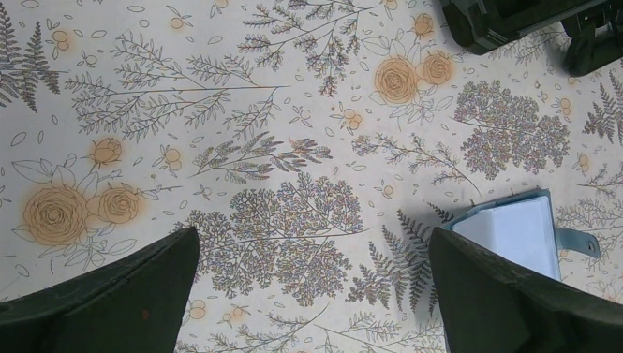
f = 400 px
camera depth of point (373, 292): 33.8 centimeters.
camera depth of point (86, 195): 28.8 centimeters.
camera depth of point (295, 276): 32.3 centimeters.
camera depth of point (388, 266): 34.1 centimeters.
camera depth of point (274, 43): 31.9 centimeters.
camera depth of point (539, 61): 37.6 centimeters.
